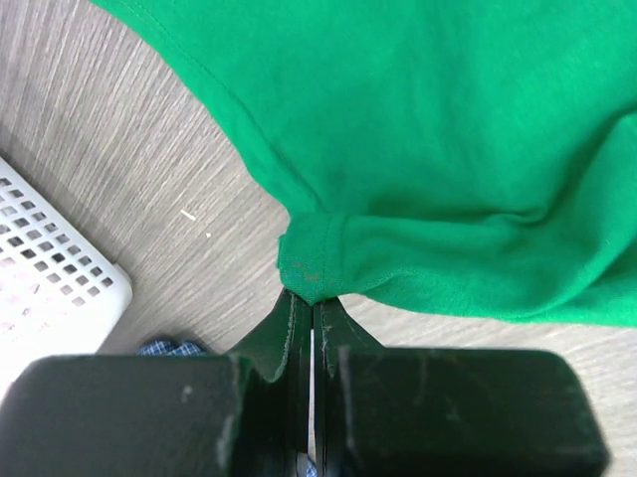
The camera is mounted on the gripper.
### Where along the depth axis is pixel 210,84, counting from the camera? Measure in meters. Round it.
I'd say 0.19 m.

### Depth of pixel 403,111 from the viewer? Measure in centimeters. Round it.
The depth is 17 cm.

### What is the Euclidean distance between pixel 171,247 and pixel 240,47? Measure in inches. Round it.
Straight line: 6 in.

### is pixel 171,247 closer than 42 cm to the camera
yes

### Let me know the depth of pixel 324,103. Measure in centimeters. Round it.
The camera is 18 cm from pixel 324,103.

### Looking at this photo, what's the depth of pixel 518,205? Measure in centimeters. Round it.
17 cm or so.

